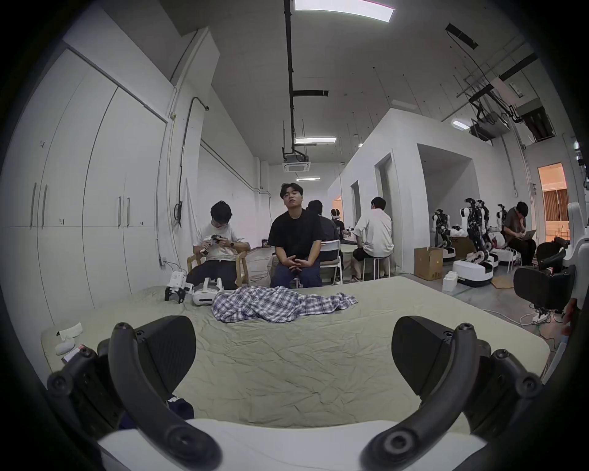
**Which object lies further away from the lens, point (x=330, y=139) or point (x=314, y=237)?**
point (x=330, y=139)

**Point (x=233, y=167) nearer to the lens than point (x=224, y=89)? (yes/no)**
No.

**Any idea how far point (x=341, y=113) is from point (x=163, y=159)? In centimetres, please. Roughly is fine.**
644

